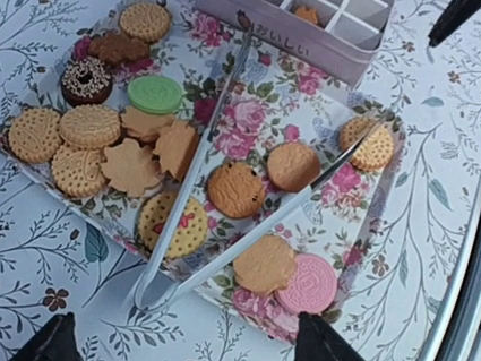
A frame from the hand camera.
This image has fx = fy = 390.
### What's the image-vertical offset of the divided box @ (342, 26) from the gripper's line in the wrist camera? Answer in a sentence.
The gripper's vertical error to the divided box, expressed in its own frame, is 4.2cm up.

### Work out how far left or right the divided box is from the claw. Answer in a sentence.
Measured left/right from the fingertips, the divided box sits 13.9cm to the right.

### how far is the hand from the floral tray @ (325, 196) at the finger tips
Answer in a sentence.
The floral tray sits 21.5cm from the gripper's fingertips.

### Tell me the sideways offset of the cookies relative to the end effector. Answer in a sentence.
To line the gripper up with the cookies, it needs to move 3.9cm to the left.

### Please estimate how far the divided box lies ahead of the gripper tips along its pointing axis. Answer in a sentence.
For the fingertips to be even with the divided box, the arm must advance 26.7cm.

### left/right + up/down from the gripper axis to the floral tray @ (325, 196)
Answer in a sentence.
In the gripper's frame, pointing the fingers straight at the floral tray @ (325, 196) calls for a shift of 10.6cm to the right and 7.3cm down.

